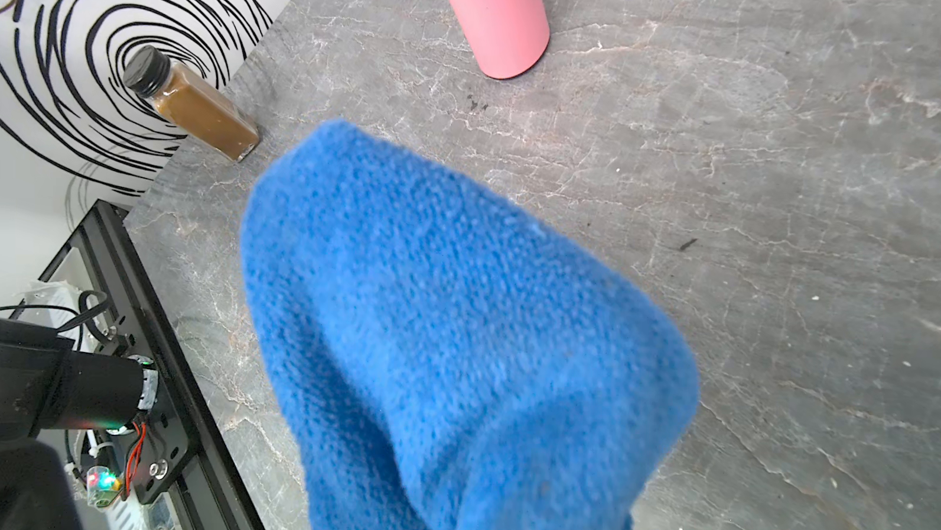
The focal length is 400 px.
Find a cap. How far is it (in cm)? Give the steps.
Pixel: (147, 68)
Edges: (133, 90), (161, 52)
Span in pixels = √((161 - 133)² + (90 - 52)²) = 47 px
Actual span ≈ 4.0 cm
Distance = focal length · actual span / span in pixels = 400 · 4.0 / 47 = 34.0 cm
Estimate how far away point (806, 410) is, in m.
0.207
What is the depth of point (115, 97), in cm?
49.4
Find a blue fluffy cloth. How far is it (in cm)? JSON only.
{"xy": [481, 376], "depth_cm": 6.1}
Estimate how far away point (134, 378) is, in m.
0.369
